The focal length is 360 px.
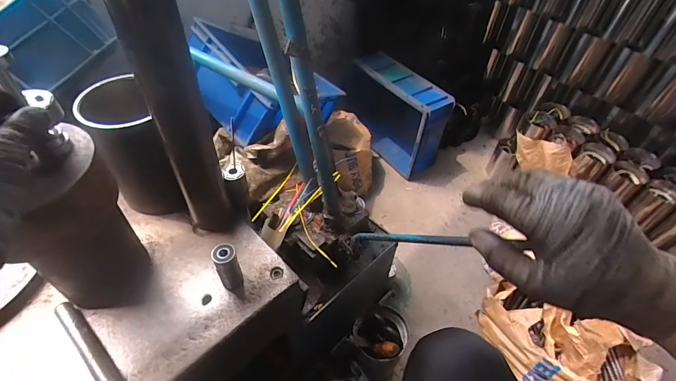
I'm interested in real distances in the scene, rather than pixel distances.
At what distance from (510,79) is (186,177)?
1302 mm

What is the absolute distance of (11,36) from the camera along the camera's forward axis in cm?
53.4

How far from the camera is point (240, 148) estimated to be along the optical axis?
804mm

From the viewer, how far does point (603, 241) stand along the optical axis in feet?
0.842

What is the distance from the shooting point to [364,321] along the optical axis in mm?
791

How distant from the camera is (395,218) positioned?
1214mm

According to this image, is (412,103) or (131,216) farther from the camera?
(412,103)

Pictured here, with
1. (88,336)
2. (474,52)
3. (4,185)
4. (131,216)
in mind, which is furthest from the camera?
(474,52)

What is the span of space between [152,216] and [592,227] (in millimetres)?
599

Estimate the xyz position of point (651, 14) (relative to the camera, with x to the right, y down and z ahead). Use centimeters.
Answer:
(89.2, -49.9, 103.9)

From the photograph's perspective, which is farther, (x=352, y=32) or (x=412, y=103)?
(x=352, y=32)

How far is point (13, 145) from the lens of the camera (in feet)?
1.009

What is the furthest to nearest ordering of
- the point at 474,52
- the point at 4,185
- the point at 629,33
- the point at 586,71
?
the point at 474,52, the point at 586,71, the point at 629,33, the point at 4,185

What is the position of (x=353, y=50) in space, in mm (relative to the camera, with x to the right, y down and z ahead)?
(61, -555, 1445)

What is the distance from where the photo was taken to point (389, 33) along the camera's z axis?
1.367 meters

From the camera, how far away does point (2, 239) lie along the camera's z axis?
286 millimetres

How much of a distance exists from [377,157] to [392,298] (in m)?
0.557

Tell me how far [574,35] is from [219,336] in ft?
4.425

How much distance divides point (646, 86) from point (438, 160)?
26.01 inches

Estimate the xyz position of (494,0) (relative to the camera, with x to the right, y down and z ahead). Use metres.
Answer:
(0.553, -0.671, 1.292)

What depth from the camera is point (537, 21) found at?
1245 mm

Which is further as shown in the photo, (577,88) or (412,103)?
(577,88)

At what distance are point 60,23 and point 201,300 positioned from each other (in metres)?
0.479
